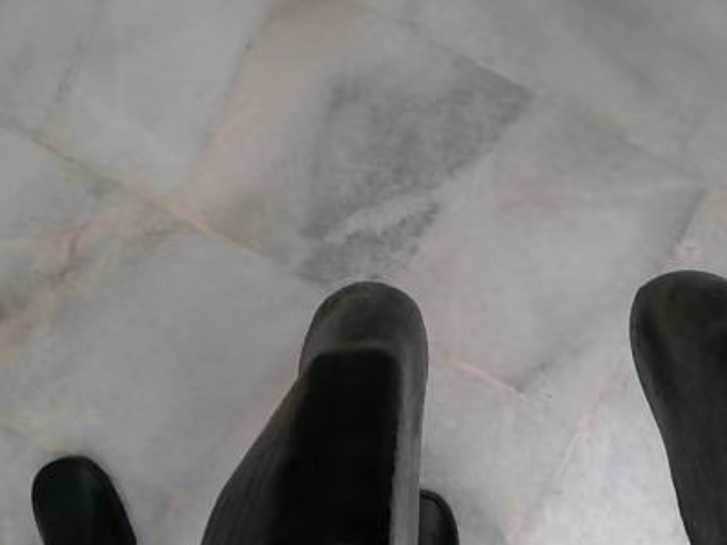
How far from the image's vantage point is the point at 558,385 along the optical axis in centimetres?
64.2

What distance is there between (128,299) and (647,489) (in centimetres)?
49.6

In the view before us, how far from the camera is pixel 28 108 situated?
2.372 ft

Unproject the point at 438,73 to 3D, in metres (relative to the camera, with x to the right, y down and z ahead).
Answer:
(0.070, -0.183, 0.685)

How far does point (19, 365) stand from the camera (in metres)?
0.70

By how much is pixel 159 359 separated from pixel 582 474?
0.39 meters

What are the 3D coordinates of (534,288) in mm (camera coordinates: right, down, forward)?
(155, 15, 654)

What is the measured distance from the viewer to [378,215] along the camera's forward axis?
26.61 inches

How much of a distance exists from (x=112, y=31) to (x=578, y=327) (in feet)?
1.69

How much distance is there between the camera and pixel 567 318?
0.65 meters

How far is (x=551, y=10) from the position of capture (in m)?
0.68

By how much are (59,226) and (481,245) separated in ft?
1.27

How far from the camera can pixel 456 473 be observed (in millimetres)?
645

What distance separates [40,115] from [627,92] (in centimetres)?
54.5

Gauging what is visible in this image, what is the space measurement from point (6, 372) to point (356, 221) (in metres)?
0.34

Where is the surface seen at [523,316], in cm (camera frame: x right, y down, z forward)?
(14.5, 4.0, 65.2)

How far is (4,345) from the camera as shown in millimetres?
700

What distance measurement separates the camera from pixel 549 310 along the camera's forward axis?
65.0 cm
